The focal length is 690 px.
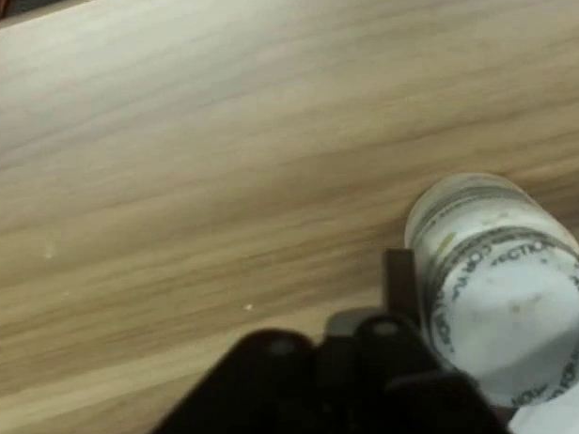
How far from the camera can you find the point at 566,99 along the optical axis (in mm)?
217

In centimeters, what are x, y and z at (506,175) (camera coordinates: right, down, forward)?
(7.3, -1.4, 22.5)

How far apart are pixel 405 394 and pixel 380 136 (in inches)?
5.46

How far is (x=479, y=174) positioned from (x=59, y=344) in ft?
0.509

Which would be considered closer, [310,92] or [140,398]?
[310,92]

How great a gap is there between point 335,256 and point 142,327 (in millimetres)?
71

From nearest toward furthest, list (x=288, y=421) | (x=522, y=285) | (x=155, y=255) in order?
(x=288, y=421) → (x=522, y=285) → (x=155, y=255)

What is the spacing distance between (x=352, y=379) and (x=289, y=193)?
12.0 cm

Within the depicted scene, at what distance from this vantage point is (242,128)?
22.9 centimetres

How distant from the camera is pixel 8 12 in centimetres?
130.6

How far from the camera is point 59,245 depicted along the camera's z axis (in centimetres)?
24.3

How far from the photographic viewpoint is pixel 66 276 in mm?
246

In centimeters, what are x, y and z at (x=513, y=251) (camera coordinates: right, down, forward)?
(4.9, 0.8, 14.6)

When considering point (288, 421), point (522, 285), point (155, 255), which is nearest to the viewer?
point (288, 421)

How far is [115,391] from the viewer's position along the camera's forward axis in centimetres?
25.3

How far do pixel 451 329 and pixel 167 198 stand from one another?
0.119m

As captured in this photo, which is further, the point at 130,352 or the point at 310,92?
the point at 130,352

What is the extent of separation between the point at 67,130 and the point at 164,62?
3.9cm

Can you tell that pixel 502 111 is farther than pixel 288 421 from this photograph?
Yes

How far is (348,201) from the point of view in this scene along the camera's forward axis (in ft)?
0.759

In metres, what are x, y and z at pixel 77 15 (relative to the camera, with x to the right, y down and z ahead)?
(-0.066, -0.064, 0.226)

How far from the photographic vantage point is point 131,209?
238mm

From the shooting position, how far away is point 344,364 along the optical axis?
0.402 feet
